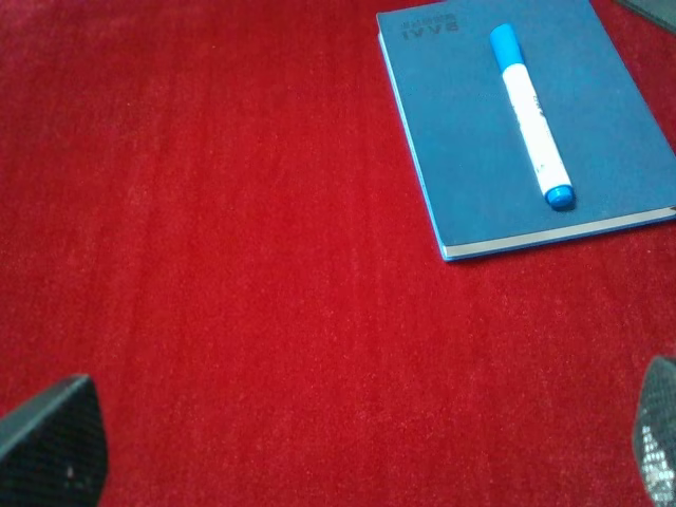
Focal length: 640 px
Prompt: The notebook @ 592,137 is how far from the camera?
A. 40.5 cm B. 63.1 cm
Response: A

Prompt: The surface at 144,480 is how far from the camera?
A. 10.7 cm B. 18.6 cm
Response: A

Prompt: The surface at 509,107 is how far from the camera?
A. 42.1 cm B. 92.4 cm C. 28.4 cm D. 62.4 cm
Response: A

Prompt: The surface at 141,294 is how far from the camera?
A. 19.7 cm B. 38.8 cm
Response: B

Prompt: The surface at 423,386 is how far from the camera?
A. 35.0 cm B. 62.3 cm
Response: A

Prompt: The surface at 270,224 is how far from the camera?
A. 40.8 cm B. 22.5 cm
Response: A

